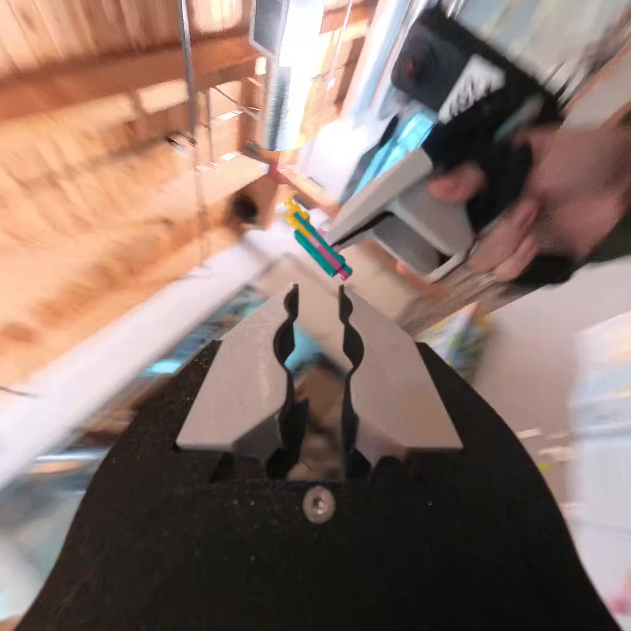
In this image, the surface at (55, 60) is behind the surface at (619, 113) by roughly 0.74m.
Going straight from the surface at (55, 60) to the surface at (159, 72) covers 0.61m.
The distance from the surface at (619, 113) to the surface at (232, 388) is 1.73m.
Relative to the camera, the surface at (257, 423) sits at a depth of 0.07m.
